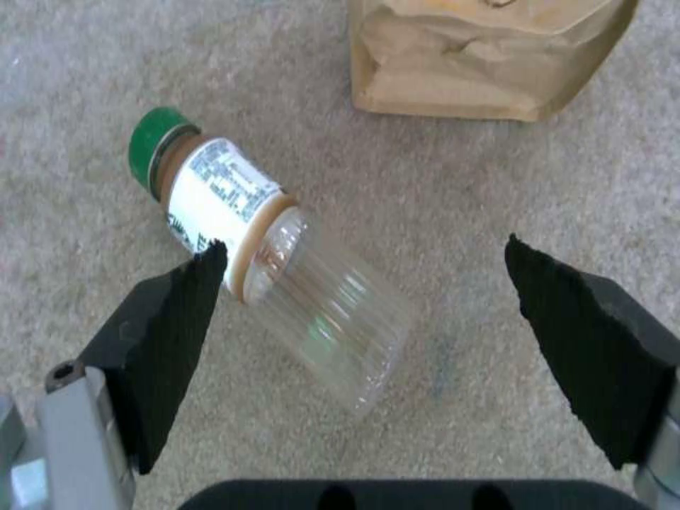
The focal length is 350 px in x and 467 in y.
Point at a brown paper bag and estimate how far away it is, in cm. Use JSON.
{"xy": [489, 60], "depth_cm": 20.4}
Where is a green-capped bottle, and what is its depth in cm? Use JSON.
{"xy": [270, 251], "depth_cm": 16.9}
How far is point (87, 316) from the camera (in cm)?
20.9
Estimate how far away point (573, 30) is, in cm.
17.6
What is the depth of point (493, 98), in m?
0.23
